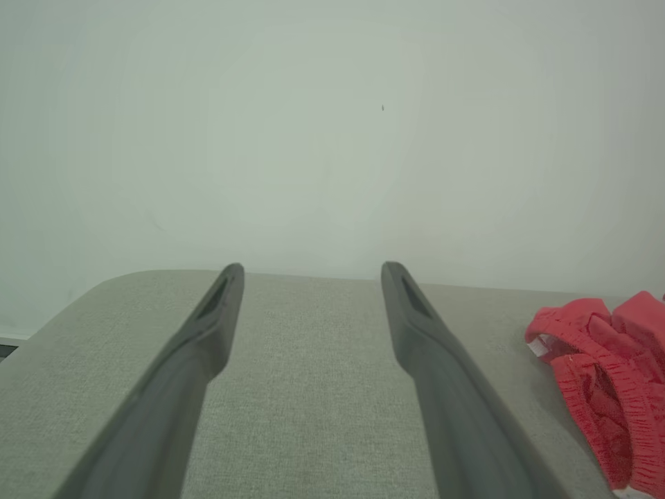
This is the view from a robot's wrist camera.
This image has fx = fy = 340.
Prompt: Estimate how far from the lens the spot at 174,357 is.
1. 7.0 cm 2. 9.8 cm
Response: 1. 7.0 cm

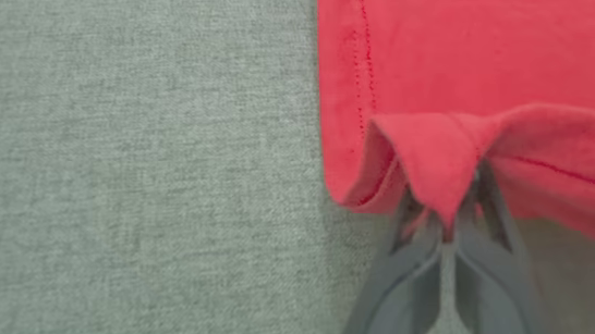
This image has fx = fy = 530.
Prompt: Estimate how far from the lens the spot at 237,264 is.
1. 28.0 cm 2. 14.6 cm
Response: 2. 14.6 cm

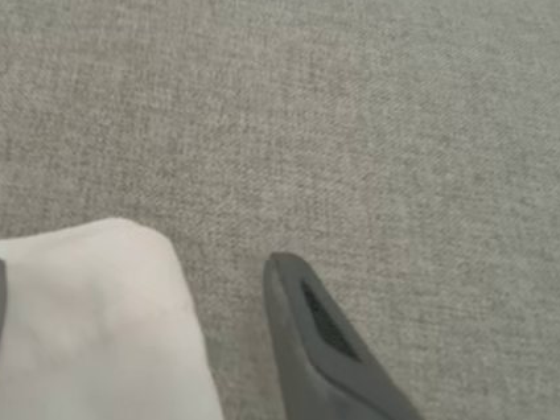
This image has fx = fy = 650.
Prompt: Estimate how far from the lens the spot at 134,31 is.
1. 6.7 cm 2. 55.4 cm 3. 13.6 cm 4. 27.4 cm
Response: 3. 13.6 cm

